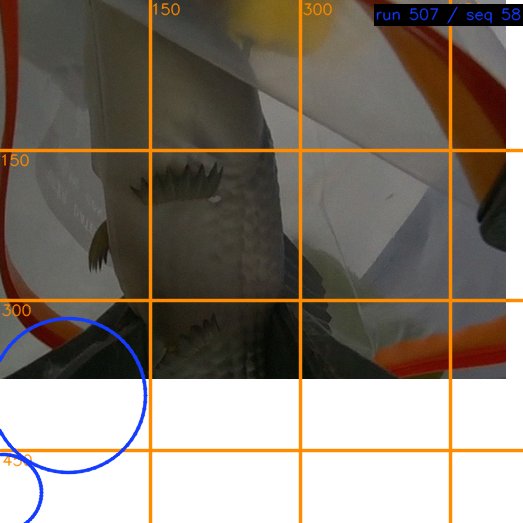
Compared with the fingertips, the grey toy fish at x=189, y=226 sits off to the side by 4 millimeters to the left.
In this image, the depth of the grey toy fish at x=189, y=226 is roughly 115 millimeters.
